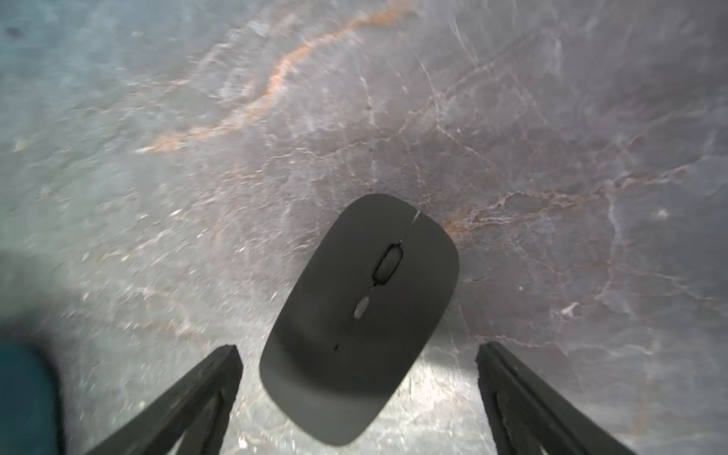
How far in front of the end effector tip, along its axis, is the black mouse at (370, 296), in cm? Approx. 1.4 cm.
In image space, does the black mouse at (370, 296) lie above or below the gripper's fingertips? Above.
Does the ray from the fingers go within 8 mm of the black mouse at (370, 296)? Nope.
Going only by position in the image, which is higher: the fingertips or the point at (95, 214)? The point at (95, 214).
